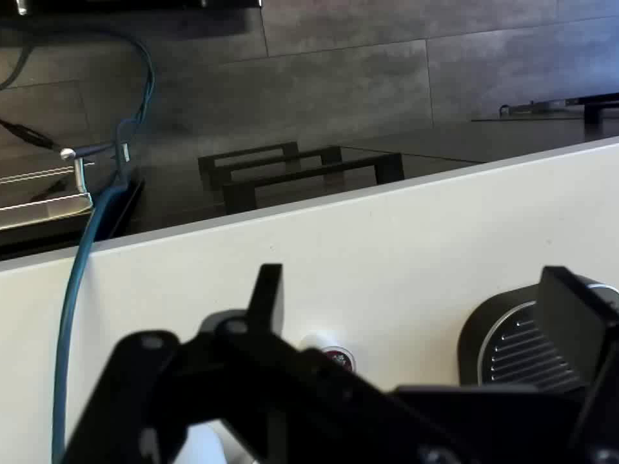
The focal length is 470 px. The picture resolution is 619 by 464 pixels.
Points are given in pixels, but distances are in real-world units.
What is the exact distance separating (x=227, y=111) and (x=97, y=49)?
36.5cm

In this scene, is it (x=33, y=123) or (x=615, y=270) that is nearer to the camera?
(x=615, y=270)

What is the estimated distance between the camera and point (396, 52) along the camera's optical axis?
4.474 feet

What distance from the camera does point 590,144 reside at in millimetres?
520

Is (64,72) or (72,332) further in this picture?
(64,72)

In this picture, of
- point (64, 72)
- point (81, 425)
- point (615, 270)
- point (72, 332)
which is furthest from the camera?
point (64, 72)

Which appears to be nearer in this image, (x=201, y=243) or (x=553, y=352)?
(x=201, y=243)

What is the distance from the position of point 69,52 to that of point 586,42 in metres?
1.55

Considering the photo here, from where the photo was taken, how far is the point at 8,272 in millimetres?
386

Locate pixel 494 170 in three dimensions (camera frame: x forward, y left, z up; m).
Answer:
(0.481, -0.190, 0.063)

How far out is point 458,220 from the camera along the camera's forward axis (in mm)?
476

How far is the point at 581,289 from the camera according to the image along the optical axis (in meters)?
0.13

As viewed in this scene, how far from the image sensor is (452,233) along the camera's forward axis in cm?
47.7

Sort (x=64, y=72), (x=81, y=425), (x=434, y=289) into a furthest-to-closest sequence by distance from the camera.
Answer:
(x=64, y=72), (x=434, y=289), (x=81, y=425)

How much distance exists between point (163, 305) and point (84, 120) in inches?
42.02

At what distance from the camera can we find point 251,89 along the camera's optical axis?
4.382 ft

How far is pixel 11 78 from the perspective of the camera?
123.9 cm

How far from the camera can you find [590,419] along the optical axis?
0.08 m

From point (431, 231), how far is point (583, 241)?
0.647 ft

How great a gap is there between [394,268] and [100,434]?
1.319ft

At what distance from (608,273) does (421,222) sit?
259mm

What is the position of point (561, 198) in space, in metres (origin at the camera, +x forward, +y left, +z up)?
(0.508, -0.273, 0.037)

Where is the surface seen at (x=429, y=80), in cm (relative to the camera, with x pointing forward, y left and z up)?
(139.8, -35.7, 45.1)
